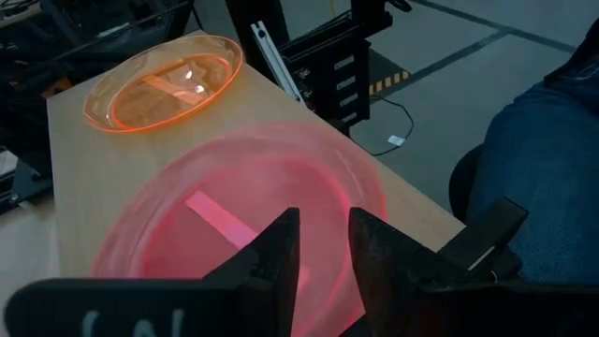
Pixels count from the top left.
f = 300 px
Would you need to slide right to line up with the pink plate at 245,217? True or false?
False.

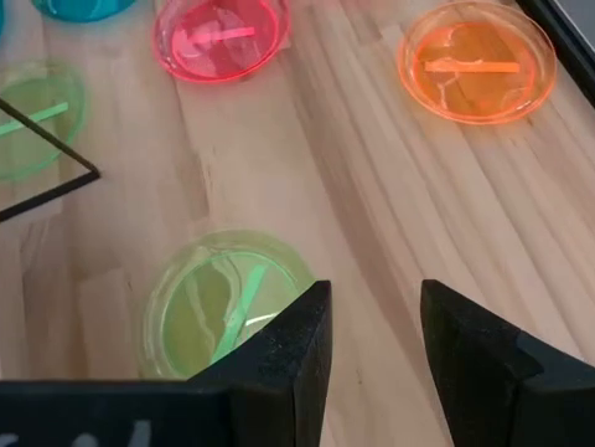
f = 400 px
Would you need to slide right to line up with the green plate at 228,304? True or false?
False.

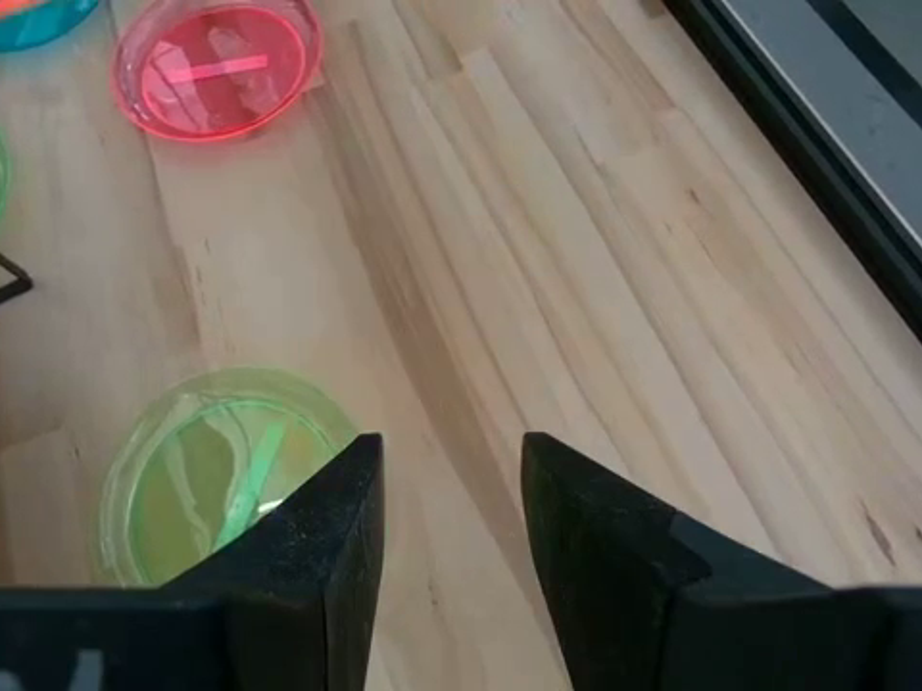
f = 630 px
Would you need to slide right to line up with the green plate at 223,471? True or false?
False.

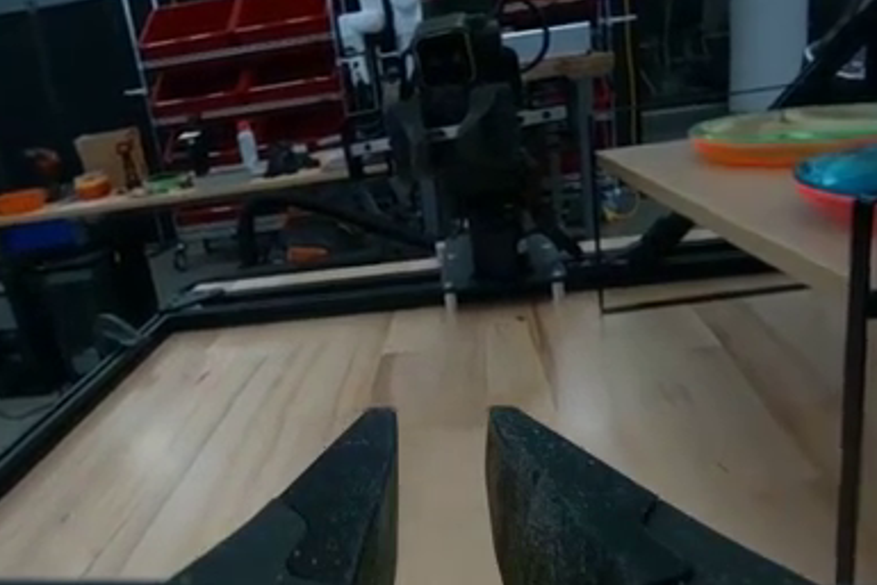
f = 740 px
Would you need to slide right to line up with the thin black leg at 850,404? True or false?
True.

